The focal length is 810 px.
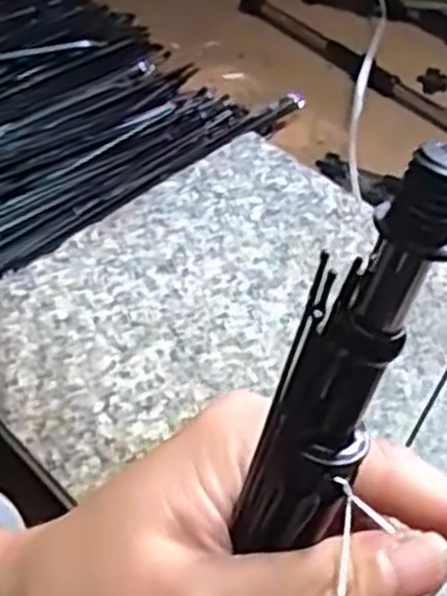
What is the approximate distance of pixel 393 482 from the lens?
182 mm

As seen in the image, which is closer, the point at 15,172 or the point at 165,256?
the point at 165,256

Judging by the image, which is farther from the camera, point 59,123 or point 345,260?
point 59,123

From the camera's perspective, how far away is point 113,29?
63.4cm

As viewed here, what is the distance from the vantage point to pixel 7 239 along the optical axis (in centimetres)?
51.0

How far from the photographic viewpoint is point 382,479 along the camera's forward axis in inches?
7.20

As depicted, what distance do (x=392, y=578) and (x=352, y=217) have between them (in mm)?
363

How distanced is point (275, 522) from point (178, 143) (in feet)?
1.398

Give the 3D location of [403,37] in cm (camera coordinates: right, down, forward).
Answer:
(16.1, -23.4, 70.8)

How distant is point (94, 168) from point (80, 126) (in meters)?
0.045

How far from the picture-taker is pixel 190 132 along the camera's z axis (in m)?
0.577

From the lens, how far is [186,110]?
1.958ft

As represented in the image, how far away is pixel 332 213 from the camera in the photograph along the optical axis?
1.700 feet

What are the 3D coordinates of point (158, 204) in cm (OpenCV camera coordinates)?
(-4.2, -6.1, 52.5)

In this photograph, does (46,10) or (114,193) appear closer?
(114,193)

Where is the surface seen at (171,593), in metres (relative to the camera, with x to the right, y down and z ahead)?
(-0.010, 0.059, 0.167)

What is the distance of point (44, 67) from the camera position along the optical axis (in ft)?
1.922

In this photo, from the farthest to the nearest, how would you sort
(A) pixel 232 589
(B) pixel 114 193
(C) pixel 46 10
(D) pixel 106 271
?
(C) pixel 46 10 > (B) pixel 114 193 > (D) pixel 106 271 > (A) pixel 232 589

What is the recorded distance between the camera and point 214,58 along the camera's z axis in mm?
683

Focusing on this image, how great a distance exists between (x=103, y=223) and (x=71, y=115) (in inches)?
4.43

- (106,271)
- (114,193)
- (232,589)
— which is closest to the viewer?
(232,589)

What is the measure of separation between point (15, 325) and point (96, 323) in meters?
0.045

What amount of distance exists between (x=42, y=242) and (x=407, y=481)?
0.368 m
